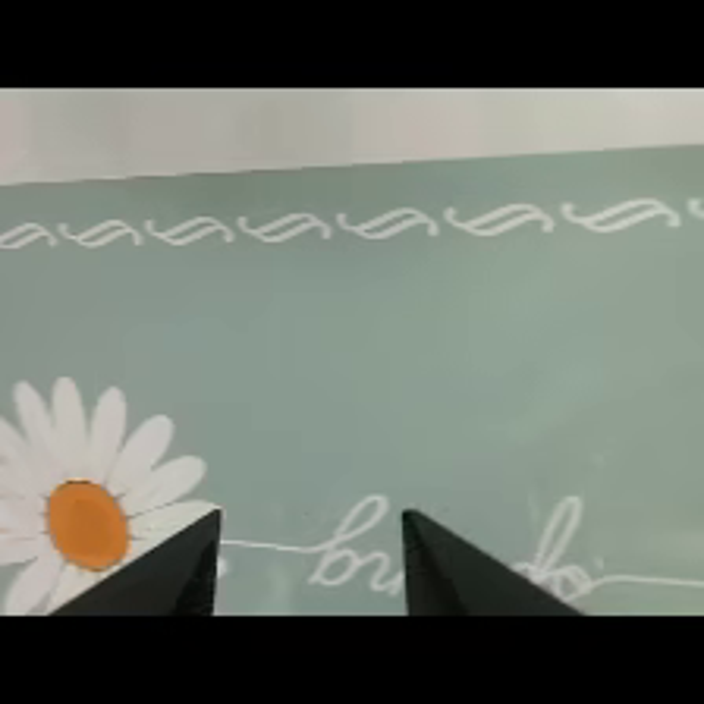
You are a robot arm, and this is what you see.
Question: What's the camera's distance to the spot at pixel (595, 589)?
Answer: Seen from the camera, the spot at pixel (595, 589) lies at a depth of 25.0 cm.

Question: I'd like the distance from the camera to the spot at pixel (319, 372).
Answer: The range from the camera to the spot at pixel (319, 372) is 26.2 cm.

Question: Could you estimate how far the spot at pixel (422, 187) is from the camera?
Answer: The spot at pixel (422, 187) has a depth from the camera of 23.9 cm.

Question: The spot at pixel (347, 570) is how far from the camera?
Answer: The picture puts the spot at pixel (347, 570) at a depth of 27.6 cm.

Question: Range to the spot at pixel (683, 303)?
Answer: Along the camera's viewing axis, the spot at pixel (683, 303) is 22.5 cm out.

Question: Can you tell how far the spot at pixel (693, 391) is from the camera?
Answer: The picture puts the spot at pixel (693, 391) at a depth of 23.0 cm.

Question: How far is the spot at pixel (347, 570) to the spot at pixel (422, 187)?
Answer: The distance of the spot at pixel (347, 570) from the spot at pixel (422, 187) is about 14.3 cm.

